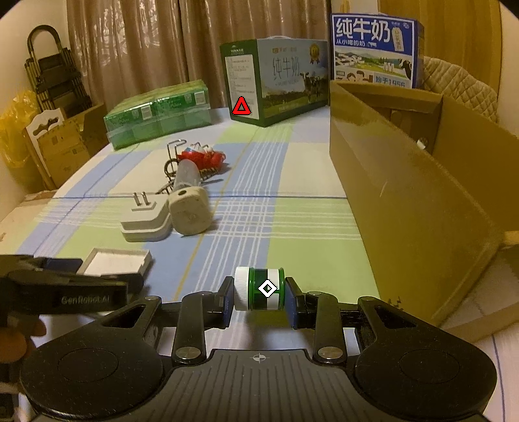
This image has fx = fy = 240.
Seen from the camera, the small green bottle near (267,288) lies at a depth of 133 millimetres.
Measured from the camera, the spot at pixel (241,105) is 518 millimetres away.
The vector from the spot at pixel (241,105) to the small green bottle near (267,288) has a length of 498 millimetres.
